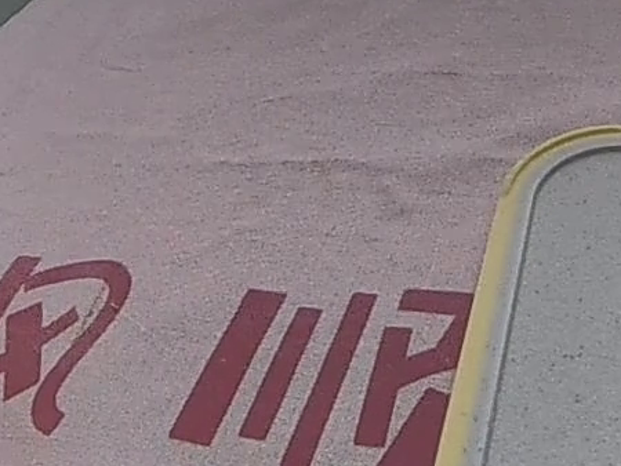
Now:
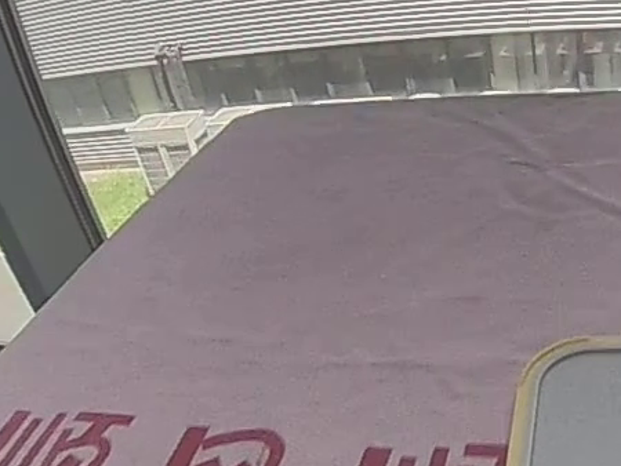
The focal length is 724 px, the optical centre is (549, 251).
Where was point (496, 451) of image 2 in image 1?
[453, 304]
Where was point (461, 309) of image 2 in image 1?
[432, 86]
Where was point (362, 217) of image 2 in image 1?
out of view
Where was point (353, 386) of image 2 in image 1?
[255, 192]
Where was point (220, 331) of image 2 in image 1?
[97, 123]
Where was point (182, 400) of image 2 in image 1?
[20, 220]
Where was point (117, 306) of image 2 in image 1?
out of view
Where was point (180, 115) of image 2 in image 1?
out of view
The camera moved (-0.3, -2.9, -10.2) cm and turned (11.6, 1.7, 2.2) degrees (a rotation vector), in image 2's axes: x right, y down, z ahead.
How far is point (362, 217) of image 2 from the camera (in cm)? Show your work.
Match in image 1: out of view, so can't triangulate
Depth by eye ≈ 38.2 cm
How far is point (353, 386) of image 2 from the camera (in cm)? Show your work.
Match in image 1: (255, 192)
Lens distortion: too large to triangulate
Depth by eye ≈ 27.2 cm
